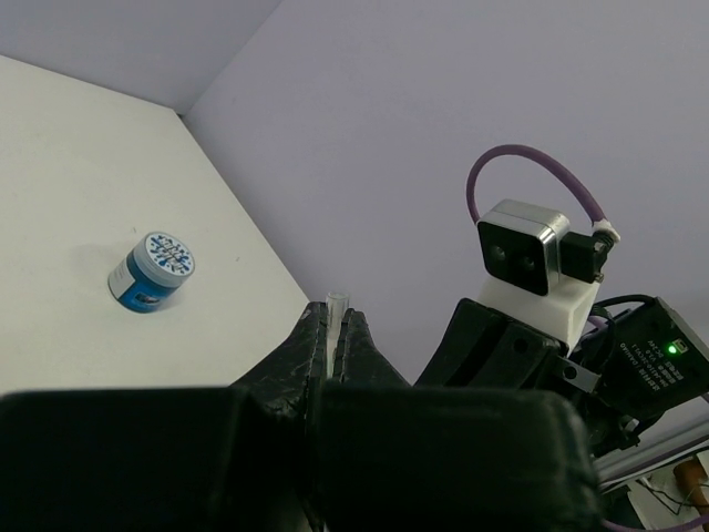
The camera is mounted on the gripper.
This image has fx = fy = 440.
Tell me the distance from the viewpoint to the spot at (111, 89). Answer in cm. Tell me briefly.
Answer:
Depth: 73.2 cm.
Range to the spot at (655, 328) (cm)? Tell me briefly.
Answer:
24.1 cm or so.
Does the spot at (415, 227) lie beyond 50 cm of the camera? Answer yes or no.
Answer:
Yes.
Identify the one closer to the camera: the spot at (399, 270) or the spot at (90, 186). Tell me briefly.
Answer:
The spot at (90, 186), by the look of it.
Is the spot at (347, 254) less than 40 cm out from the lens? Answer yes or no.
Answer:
No.
